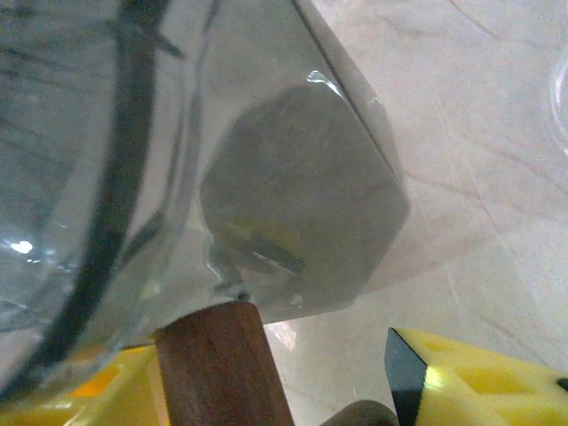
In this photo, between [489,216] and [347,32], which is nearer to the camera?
[489,216]

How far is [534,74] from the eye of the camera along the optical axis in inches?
4.00

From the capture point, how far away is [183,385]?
68 millimetres

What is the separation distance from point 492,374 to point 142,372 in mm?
70

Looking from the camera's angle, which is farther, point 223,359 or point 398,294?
point 398,294

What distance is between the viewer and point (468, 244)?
0.103 m

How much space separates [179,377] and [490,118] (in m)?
0.110

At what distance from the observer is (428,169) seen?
0.111 meters

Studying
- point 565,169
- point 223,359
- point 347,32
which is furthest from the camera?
point 347,32

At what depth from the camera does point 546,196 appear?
9.6cm

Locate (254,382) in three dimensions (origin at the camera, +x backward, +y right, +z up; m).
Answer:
(-0.070, -0.005, -0.034)

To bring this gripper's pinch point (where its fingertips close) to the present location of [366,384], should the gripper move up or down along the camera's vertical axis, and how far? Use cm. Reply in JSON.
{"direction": "down", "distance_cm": 1.9}

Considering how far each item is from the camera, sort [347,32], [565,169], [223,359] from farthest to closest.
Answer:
[347,32] > [565,169] > [223,359]

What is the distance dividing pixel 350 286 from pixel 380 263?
0.012m

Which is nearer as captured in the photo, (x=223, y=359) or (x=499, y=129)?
(x=223, y=359)

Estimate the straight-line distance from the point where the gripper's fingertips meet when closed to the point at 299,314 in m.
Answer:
0.025

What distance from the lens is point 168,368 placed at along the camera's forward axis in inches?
2.76

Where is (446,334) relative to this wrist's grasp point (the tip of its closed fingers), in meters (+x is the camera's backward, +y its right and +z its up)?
(-0.009, 0.047, 0.000)

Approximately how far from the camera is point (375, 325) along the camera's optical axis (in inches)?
4.37

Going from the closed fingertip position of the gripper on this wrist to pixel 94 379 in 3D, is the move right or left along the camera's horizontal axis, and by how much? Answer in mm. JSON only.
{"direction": "left", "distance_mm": 40}

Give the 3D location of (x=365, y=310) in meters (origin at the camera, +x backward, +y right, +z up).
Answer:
(-0.113, 0.028, -0.031)

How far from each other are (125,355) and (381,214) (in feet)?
0.269

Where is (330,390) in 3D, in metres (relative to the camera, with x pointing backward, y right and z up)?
(-0.114, 0.017, -0.058)

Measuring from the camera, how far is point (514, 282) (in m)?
0.096

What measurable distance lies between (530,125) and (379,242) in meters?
0.055

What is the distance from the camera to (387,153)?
11.8 cm
